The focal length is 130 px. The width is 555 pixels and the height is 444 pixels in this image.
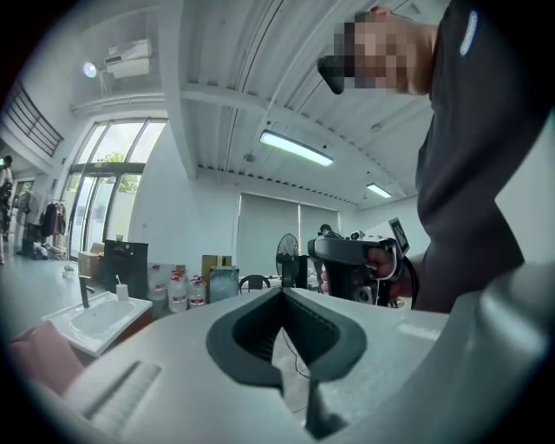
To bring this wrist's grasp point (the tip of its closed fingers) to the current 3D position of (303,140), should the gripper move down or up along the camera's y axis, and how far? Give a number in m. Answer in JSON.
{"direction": "up", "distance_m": 1.392}

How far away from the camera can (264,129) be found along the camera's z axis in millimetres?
1393

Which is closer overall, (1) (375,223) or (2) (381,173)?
(2) (381,173)

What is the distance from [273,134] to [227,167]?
164.8cm

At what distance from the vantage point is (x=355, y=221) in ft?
14.169

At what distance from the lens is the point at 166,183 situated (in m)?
2.279

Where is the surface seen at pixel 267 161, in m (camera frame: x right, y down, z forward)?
(-0.236, -1.259, 2.459)

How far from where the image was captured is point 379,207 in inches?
143.34

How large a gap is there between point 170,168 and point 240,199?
6.014 feet

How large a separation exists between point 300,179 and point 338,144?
4.818 ft

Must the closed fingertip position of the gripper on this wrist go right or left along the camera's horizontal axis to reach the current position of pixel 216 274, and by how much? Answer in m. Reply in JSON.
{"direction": "left", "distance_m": 1.084}

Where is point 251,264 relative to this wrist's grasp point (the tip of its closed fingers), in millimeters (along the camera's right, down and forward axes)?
(-645, 870, 2823)

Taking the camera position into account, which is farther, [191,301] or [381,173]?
[381,173]

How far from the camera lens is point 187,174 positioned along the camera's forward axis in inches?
93.17

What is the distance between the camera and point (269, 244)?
3.191 metres

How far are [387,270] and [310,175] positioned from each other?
3059mm

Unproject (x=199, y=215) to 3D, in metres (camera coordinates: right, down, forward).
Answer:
(-1.730, -0.194, 2.555)

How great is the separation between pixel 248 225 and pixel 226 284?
143.4cm

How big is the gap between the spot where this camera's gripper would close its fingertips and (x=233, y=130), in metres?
2.256

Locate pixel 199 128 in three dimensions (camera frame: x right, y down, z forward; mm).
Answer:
(-1192, -1440, 1522)

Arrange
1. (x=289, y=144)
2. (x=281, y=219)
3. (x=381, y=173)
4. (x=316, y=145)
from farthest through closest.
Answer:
(x=281, y=219), (x=381, y=173), (x=316, y=145), (x=289, y=144)

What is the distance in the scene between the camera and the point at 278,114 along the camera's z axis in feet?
4.362

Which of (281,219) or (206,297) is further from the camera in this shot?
(281,219)

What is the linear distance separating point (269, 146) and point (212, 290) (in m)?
2.658

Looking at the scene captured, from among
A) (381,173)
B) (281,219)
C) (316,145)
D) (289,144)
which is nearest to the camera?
(289,144)

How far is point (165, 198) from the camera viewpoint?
225.2 centimetres

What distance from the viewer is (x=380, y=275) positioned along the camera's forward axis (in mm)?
151
